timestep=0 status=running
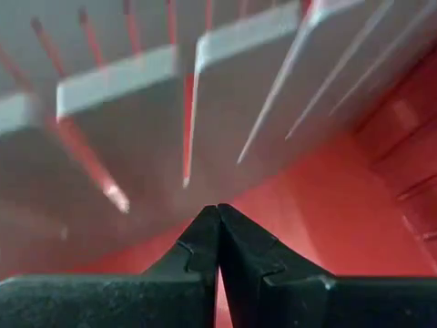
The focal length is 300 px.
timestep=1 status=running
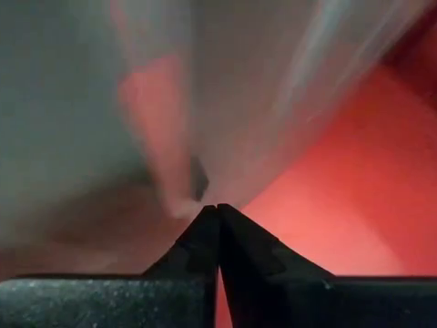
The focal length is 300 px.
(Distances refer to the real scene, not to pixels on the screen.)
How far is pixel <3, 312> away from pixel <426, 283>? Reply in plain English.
approx 50 millimeters
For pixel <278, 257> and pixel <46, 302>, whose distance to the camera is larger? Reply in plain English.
Pixel <278, 257> is the more distant one.
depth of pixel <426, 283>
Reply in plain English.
It's about 37 millimeters away.
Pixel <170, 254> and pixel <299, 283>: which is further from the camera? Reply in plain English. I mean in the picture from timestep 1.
I think pixel <170, 254>.
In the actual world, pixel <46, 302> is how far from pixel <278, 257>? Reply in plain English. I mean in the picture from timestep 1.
roughly 47 millimeters
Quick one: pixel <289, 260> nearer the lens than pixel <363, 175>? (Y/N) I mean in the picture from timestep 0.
Y
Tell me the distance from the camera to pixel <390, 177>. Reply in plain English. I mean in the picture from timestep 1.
Estimated at 153 millimeters.
